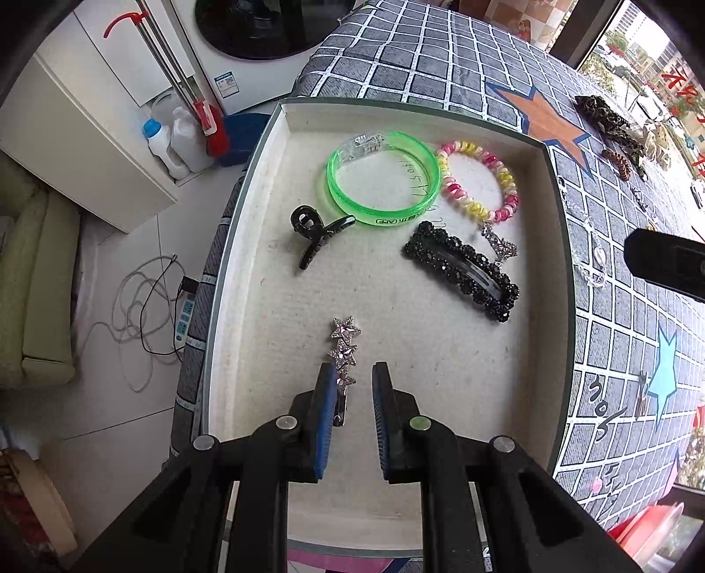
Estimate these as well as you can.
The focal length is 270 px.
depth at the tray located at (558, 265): 146 mm
